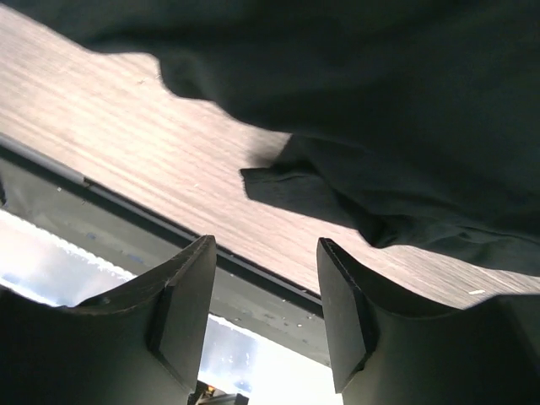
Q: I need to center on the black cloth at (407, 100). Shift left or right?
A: Right.
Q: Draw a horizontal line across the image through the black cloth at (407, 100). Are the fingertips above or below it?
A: Below.
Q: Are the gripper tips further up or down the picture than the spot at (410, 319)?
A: Up.
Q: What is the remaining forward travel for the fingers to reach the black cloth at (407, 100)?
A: 23 mm.
